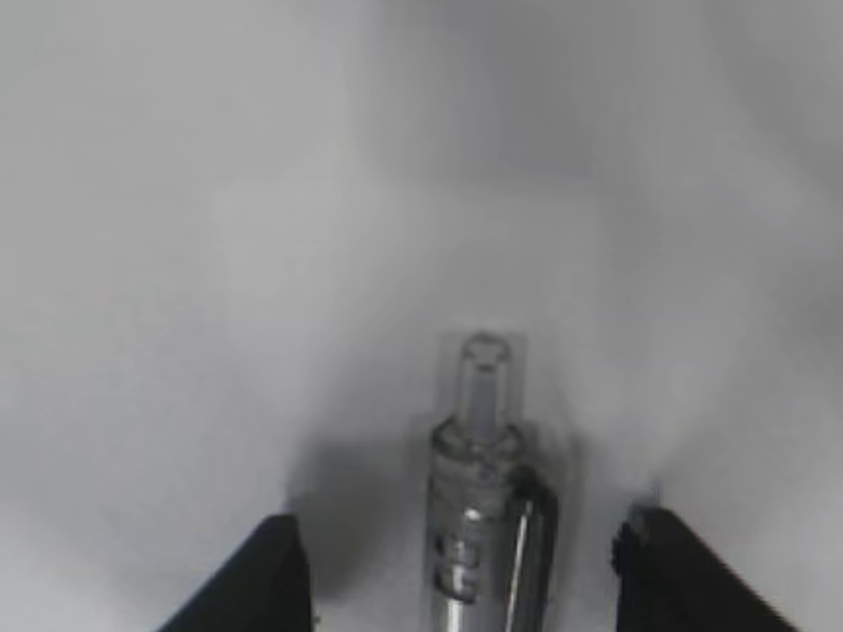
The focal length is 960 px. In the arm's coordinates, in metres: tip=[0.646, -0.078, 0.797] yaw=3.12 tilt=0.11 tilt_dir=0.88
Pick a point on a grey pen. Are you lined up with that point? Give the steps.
Grey pen: pixel (475, 582)
Where the gripper would land: (458, 539)
Gap right in the picture ≈ 0.002 m
Gap up in the picture ≈ 0.001 m
Picture right, in the arm's axes = (cos(yaw), sin(yaw)) = (cos(3.12), sin(3.12)) = (-1.000, 0.022)
Picture up, in the arm's axes = (-sin(yaw), cos(yaw)) = (-0.022, -1.000)
Move = gap right × picture right + gap up × picture up = 0.002 × (-1.000, 0.022) + 0.001 × (-0.022, -1.000) = (-0.002, -0.001) m
Goal = tip + move = (0.646, -0.078) + (-0.002, -0.001) = (0.644, -0.079) m
Length of the move = √((-0.002)² + (-0.001)²) = 0.002 m
Lined up (within 0.02 m)? 0.002 < 0.02, so yes
